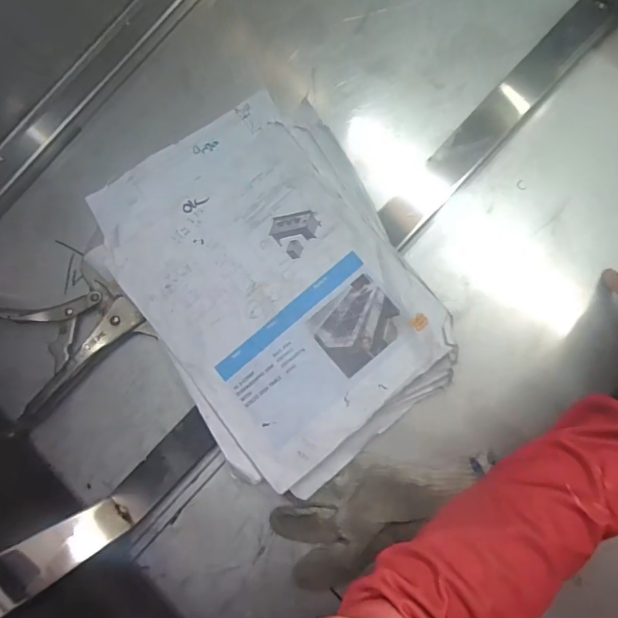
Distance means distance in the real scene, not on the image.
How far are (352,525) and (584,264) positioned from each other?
320mm

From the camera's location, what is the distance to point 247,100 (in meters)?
0.48

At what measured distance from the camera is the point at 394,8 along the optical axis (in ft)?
1.60

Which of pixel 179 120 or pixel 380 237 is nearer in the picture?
pixel 380 237

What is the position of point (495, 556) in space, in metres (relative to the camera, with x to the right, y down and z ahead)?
(0.107, 0.142, 0.270)

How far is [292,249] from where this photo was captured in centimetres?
44.4

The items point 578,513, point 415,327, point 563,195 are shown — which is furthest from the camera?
point 563,195

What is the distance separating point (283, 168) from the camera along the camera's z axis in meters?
0.46

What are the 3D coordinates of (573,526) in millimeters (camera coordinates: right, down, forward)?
(154, 127, 275)

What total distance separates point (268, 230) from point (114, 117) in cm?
21.1

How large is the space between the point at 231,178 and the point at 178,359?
0.18 meters

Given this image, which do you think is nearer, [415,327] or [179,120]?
[415,327]

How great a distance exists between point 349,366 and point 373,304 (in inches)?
2.35

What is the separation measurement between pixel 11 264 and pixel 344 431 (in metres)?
0.38

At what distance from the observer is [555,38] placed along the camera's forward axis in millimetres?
449

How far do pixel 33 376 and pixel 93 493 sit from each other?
0.13 meters

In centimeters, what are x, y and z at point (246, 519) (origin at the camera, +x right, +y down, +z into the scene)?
(-5.8, 19.7, 44.0)

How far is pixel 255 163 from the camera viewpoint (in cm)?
46.4

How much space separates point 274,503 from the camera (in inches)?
17.37

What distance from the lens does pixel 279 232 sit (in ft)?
1.47

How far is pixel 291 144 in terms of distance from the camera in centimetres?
46.0

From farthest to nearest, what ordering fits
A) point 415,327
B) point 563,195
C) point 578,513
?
point 563,195, point 415,327, point 578,513

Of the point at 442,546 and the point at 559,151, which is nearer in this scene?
the point at 442,546
